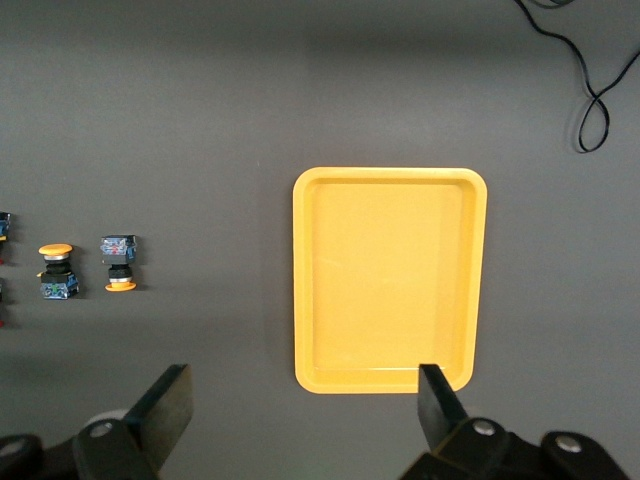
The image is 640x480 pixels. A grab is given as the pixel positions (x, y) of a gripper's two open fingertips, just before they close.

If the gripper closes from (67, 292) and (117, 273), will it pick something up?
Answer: No

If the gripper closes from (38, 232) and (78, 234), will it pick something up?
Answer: No

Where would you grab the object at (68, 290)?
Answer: [[41, 269], [81, 271]]

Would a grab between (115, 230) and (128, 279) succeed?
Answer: No

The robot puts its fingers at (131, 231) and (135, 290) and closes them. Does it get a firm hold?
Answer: Yes

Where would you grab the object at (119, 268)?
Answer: [[96, 253], [147, 257]]

